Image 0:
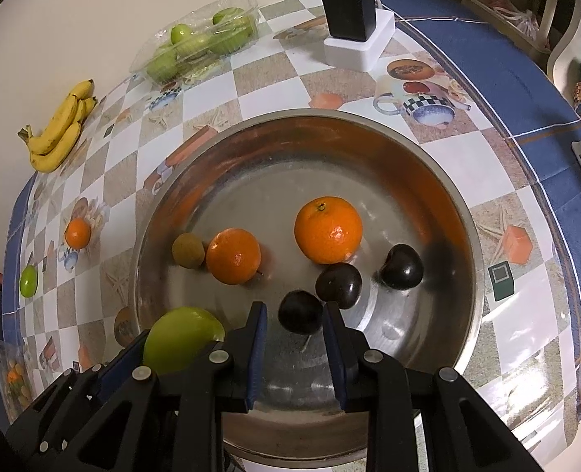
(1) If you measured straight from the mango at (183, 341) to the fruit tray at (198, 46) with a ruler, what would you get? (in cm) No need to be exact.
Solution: I'd say 33 cm.
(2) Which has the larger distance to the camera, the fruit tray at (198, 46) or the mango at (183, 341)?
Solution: The fruit tray, by depth.
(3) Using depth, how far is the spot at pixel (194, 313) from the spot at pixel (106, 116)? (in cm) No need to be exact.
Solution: Looks like 41 cm.
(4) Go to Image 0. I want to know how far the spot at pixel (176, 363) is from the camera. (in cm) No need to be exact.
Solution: Its depth is about 11 cm.
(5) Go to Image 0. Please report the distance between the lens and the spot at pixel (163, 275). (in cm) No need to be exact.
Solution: 18 cm from the camera.
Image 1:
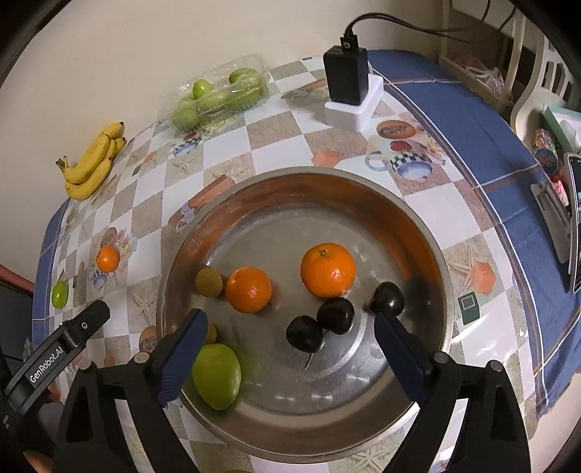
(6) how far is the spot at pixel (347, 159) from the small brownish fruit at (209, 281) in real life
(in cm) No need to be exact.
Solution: roughly 18 cm
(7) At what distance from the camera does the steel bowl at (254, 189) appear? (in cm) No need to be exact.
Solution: 19 cm or so.
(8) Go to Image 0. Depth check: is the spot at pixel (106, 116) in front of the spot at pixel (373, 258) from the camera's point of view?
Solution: no
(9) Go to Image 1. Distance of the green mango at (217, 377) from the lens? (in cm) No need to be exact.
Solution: About 14 cm from the camera.
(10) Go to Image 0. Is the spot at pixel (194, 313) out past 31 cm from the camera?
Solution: no
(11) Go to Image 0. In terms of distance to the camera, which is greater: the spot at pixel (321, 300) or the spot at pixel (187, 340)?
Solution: The spot at pixel (321, 300) is more distant.
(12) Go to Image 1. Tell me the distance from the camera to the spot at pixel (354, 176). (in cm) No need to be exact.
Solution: Maybe 17 cm.
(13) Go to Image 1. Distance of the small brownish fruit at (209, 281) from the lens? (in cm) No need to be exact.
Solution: Roughly 18 cm.
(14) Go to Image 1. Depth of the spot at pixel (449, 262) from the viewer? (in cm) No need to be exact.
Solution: 16 cm from the camera.
